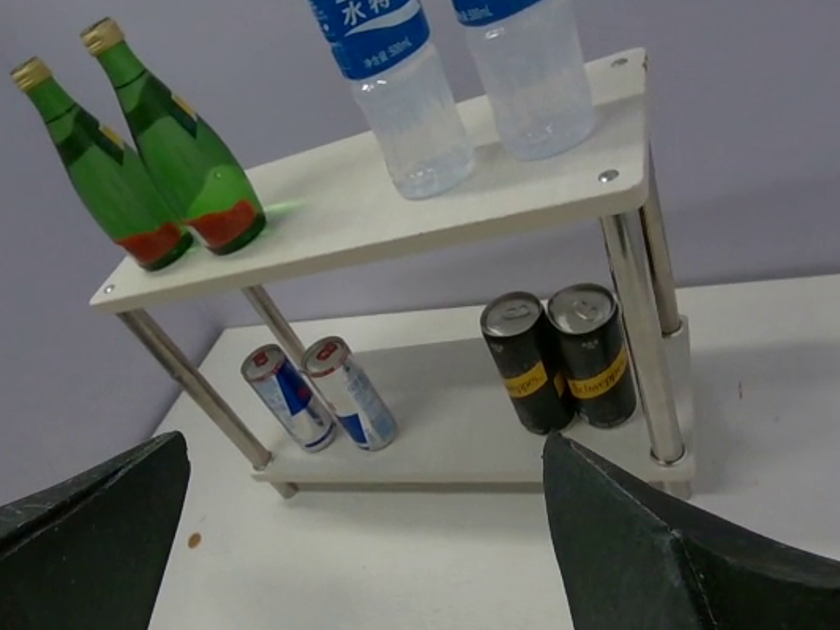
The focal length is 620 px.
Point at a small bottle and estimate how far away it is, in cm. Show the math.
Pixel: (387, 57)
Endpoints: (357, 102), (441, 63)
Size in pixels = sqrt((441 - 357)^2 + (102 - 63)^2) = 93 px
Actual size ≈ 6.0 cm
Depth = focal length * actual size / size in pixels = 620 * 6.0 / 93 = 40.0 cm
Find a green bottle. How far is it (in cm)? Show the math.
Pixel: (201, 177)
Endpoints: (142, 154), (196, 114)
Size in pixels = sqrt((196 - 142)^2 + (154 - 114)^2) = 67 px
Actual size ≈ 5.3 cm
Depth = focal length * actual size / size in pixels = 620 * 5.3 / 67 = 49.0 cm
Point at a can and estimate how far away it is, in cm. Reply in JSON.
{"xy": [583, 310], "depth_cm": 49.9}
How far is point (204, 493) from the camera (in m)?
0.873
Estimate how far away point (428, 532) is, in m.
0.670
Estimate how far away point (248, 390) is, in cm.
99.9
